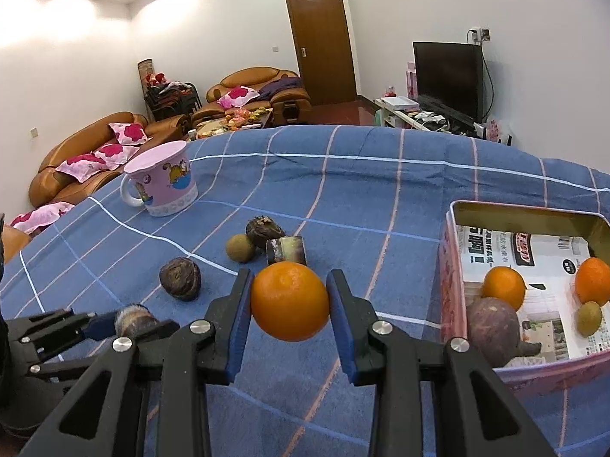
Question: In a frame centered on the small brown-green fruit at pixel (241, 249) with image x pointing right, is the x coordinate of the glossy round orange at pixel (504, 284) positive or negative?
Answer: positive

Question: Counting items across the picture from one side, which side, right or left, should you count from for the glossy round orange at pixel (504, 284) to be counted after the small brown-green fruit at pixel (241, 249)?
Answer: left

